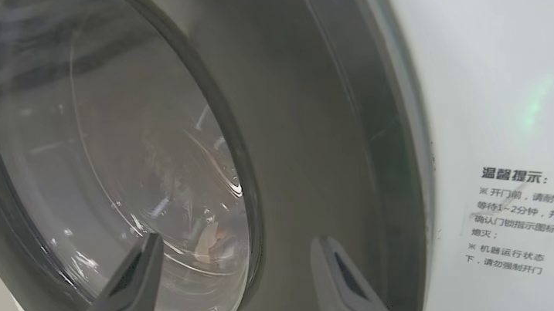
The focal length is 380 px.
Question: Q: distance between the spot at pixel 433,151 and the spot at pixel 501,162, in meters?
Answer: 0.024

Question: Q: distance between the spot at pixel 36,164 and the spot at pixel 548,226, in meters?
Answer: 0.386

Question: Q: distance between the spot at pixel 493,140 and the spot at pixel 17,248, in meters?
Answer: 0.411

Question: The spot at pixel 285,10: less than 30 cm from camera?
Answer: yes

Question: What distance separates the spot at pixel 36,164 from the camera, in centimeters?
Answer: 34.1

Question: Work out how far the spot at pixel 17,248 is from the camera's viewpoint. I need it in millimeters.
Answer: 349

